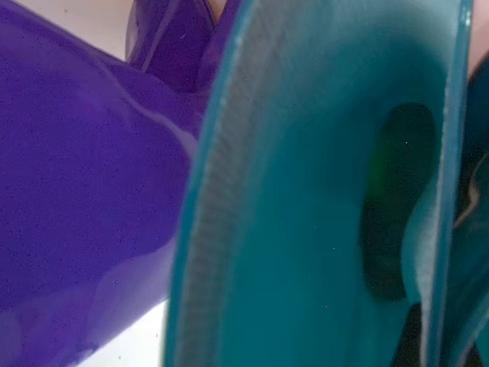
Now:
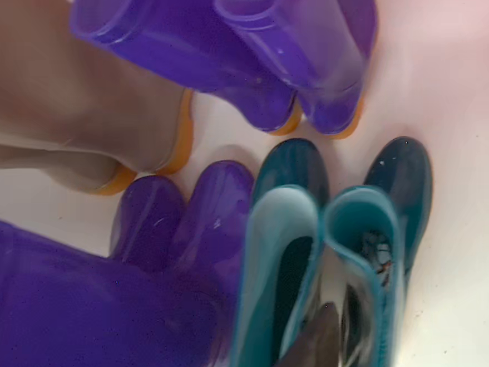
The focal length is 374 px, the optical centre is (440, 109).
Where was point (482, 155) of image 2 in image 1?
out of view
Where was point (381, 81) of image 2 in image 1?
out of view
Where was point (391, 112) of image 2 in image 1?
out of view
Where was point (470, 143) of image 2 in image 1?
out of view
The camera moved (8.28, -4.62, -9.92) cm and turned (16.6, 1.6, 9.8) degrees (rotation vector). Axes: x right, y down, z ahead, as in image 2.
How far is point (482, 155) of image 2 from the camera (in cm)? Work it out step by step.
In image 1: out of view, so can't triangulate
Estimated depth ~ 49.2 cm
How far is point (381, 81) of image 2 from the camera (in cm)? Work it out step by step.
In image 1: out of view, so can't triangulate
Estimated depth ~ 53.7 cm
